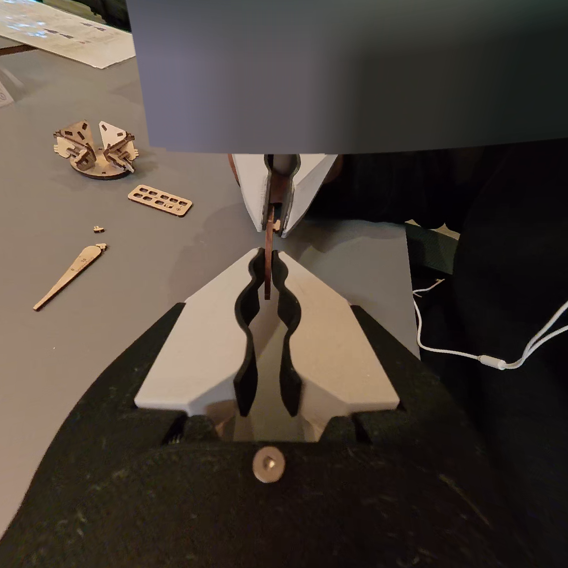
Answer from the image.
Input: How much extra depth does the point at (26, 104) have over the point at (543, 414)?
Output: 13.7 centimeters more distance.
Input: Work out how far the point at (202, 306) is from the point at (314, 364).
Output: That's roughly 4.2 centimeters.
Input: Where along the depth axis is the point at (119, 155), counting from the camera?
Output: Around 24.4 centimeters.
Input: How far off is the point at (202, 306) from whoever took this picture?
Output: Estimated at 9.2 centimeters.
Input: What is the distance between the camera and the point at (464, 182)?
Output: Its depth is about 29.2 centimeters.
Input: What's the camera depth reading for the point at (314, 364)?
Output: Approximately 7.5 centimeters.
